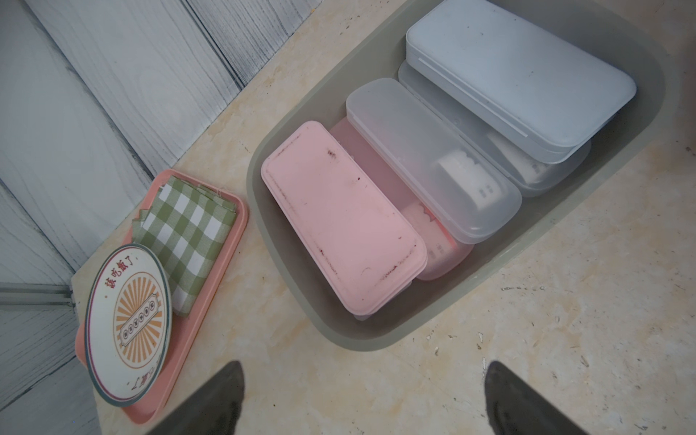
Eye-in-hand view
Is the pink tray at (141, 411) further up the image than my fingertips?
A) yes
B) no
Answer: B)
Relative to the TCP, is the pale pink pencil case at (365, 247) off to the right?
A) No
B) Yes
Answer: B)
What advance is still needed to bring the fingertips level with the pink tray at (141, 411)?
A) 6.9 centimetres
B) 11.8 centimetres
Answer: B)
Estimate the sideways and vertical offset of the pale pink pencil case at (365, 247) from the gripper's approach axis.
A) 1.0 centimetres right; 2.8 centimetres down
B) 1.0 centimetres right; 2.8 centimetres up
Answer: A)
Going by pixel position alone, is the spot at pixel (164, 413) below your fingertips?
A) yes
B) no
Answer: A)
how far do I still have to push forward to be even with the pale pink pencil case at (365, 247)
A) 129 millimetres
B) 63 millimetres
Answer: A)
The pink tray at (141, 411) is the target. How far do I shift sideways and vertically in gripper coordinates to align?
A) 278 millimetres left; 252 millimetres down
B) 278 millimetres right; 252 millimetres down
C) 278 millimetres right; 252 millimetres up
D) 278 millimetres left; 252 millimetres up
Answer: A)
